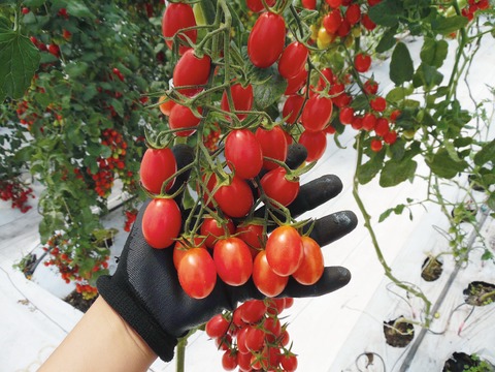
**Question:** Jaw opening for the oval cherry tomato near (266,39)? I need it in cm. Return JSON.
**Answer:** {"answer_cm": 2.4}

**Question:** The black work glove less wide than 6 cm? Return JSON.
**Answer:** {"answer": false}

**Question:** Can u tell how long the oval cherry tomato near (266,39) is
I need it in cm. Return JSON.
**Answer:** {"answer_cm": 3.8}

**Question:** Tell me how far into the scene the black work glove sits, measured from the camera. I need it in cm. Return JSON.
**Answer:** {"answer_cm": 50.6}

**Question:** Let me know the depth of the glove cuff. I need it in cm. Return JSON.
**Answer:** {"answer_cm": 50.4}

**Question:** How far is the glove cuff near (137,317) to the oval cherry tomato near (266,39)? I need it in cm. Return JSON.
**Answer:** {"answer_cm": 26.2}

